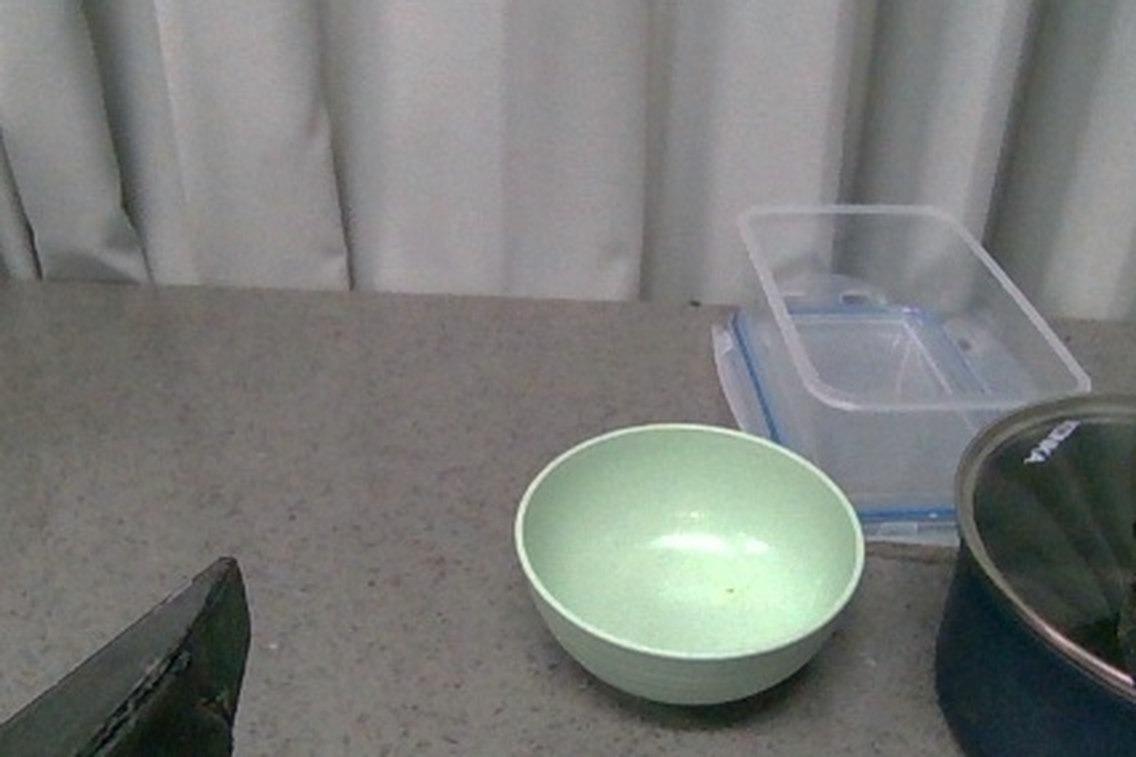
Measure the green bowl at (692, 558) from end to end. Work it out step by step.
Actual size: about 13.1 cm
Edge pixels: (521, 563), (862, 563)
Size in the image = 862 - 521 = 341 px
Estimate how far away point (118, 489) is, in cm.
53.3
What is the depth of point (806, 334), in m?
0.660
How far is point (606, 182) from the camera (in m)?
0.663
